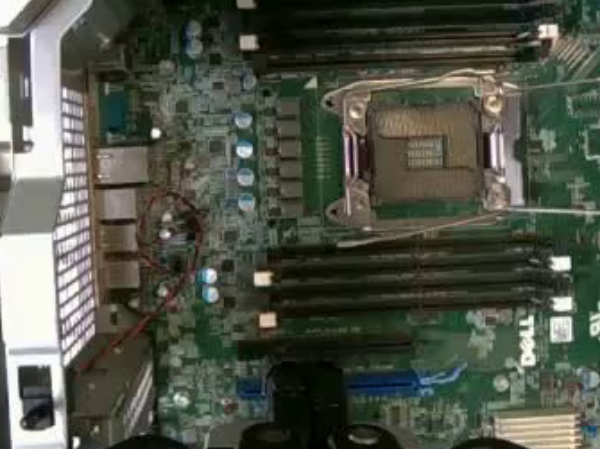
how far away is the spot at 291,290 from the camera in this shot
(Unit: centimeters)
approximately 35.9 cm
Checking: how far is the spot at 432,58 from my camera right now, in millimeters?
approximately 356 mm
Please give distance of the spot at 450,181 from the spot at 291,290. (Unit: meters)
approximately 0.098 m
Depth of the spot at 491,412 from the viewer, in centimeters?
approximately 37.8 cm
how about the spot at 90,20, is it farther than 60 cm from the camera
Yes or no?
no
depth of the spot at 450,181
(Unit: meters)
approximately 0.363 m
